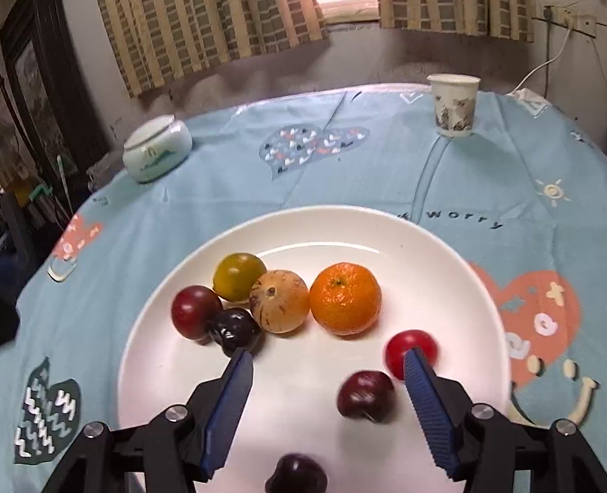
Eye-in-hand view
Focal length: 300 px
**Question:** Between the spot at pixel (475, 243) and the spot at pixel (144, 397), what's closest to the camera?
**Answer:** The spot at pixel (144, 397).

**Question:** How far would I have to move to get from the spot at pixel (269, 258) to the spot at pixel (475, 243) in a straight line? (in mm)
**Answer:** 175 millimetres.

**Question:** Distance between the spot at pixel (282, 370) and the spot at pixel (130, 225) please
(in mm)
**Answer:** 344 millimetres.

